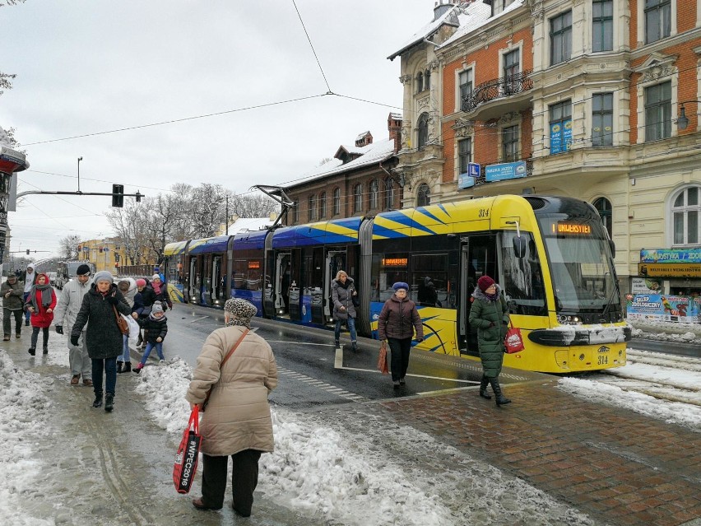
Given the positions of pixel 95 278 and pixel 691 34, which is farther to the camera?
pixel 691 34

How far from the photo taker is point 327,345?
43.7 ft

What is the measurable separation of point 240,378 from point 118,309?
3.84 m

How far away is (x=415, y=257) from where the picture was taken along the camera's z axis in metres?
12.6

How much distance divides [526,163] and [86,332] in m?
22.0

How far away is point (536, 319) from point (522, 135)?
756 inches

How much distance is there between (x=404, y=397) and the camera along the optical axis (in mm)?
8047

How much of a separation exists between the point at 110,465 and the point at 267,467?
143 cm

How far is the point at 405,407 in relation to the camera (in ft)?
24.7

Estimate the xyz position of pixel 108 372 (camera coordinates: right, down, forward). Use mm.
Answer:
(-2988, 1349, 6910)

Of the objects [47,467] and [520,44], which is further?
[520,44]

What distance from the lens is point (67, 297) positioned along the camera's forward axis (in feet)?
26.4

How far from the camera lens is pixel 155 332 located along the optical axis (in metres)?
9.81

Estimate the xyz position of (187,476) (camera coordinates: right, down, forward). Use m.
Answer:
(-1.13, 1.48, 3.89)

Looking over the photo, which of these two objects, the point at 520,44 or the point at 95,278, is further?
the point at 520,44

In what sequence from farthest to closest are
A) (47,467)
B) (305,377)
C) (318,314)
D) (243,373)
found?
(318,314) → (305,377) → (47,467) → (243,373)

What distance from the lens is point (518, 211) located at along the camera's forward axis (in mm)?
10070

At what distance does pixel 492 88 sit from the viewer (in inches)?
1088

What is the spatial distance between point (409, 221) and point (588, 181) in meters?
13.7

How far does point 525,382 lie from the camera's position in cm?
912

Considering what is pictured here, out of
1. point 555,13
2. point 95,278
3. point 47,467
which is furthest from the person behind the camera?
point 555,13

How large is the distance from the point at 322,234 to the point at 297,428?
36.0 feet

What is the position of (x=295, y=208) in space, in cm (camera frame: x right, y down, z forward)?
(-484, -480, 4956)
